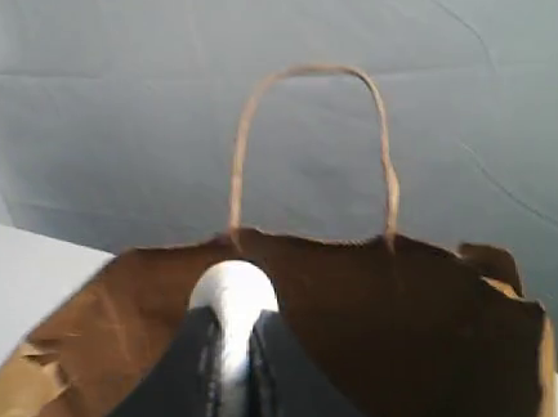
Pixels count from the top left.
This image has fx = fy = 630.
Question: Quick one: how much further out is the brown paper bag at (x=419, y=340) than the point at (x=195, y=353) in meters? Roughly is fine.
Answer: 0.21 m

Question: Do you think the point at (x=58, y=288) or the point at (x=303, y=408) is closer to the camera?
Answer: the point at (x=303, y=408)

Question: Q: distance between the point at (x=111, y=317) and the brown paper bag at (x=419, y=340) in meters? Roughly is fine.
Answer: 0.15 m

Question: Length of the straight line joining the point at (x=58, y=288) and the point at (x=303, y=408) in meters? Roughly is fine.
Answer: 0.63 m

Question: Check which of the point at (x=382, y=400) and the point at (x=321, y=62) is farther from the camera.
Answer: the point at (x=321, y=62)

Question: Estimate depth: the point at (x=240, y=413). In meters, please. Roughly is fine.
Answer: 0.10 m

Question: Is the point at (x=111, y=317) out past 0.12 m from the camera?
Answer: yes

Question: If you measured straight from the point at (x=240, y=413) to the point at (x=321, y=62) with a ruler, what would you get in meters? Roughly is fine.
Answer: 0.64 m

